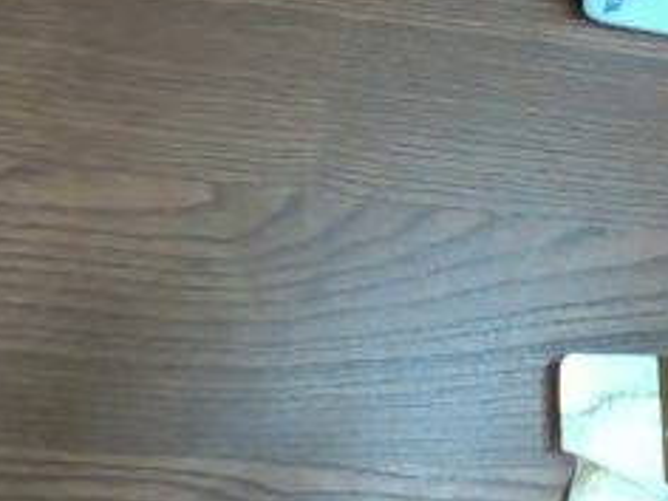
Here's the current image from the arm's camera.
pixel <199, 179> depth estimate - 17.0 inches
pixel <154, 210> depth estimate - 16.8 inches
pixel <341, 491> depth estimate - 16.0 inches
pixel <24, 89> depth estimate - 17.1 inches
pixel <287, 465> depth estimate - 16.0 inches
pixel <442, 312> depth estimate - 16.8 inches
